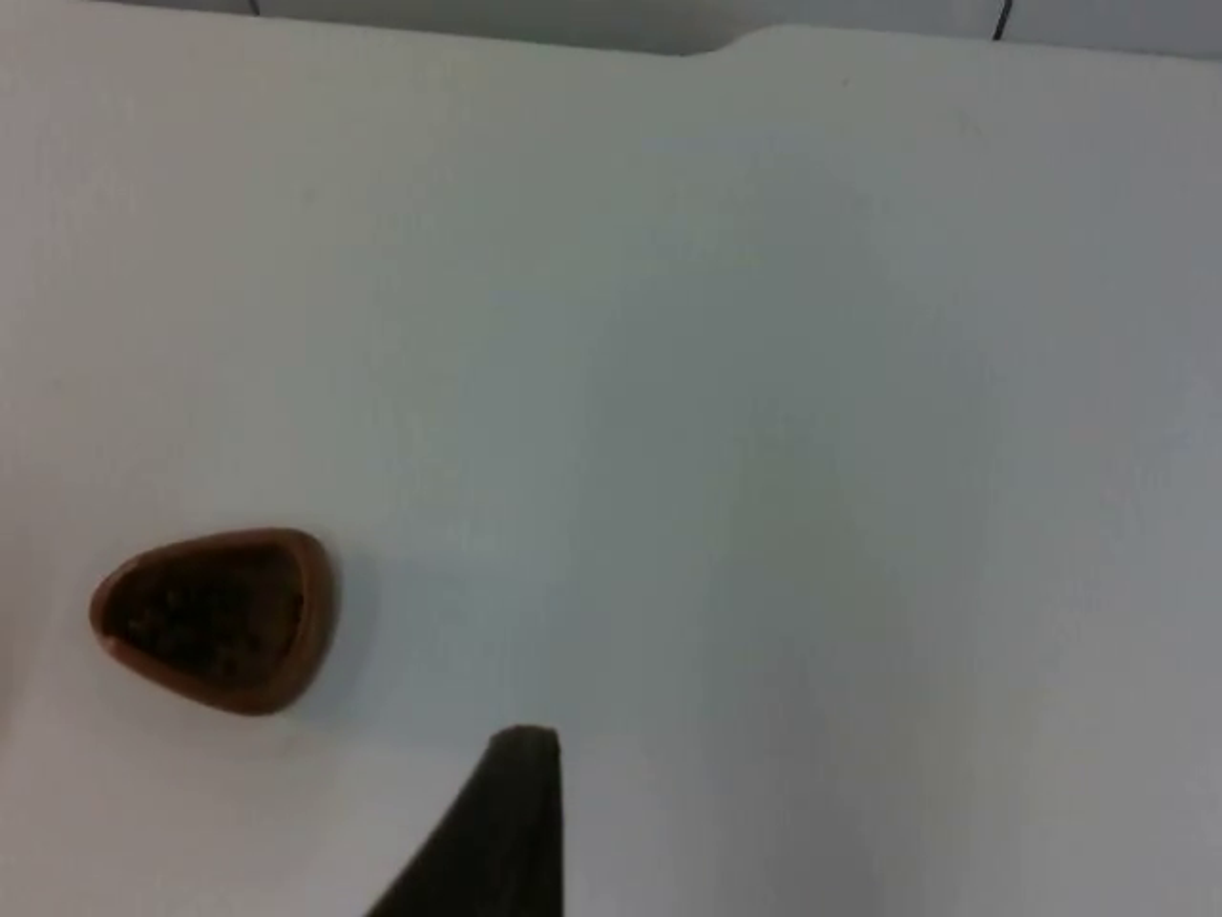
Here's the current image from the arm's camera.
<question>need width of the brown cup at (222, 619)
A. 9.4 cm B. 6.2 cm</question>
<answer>A</answer>
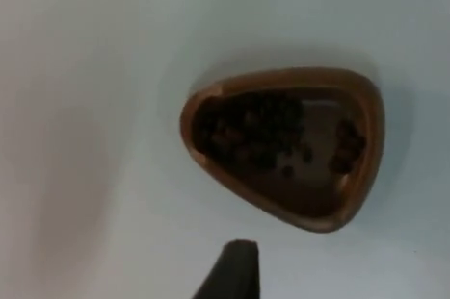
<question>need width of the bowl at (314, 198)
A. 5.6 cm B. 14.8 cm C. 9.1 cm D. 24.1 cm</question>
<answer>C</answer>
